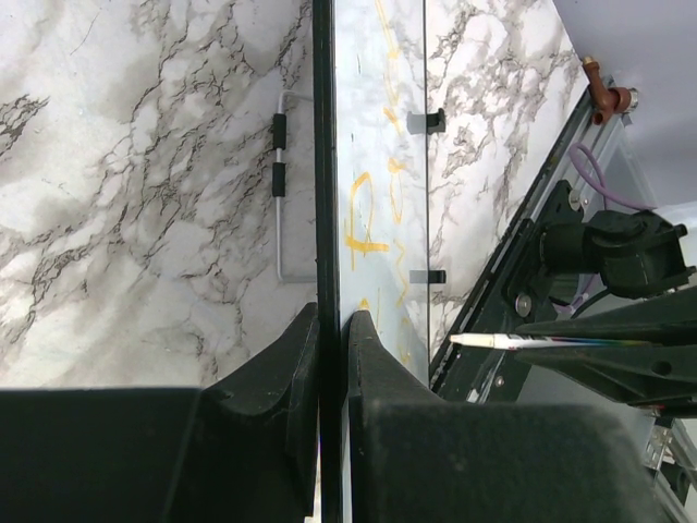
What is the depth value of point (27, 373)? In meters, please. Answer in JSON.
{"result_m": 0.25}
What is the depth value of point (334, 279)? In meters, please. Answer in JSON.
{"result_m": 0.12}
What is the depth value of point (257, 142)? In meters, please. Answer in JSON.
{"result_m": 0.33}
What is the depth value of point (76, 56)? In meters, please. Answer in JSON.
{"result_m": 0.26}
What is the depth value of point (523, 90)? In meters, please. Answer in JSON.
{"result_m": 0.53}
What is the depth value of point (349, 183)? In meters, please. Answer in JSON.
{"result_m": 0.14}
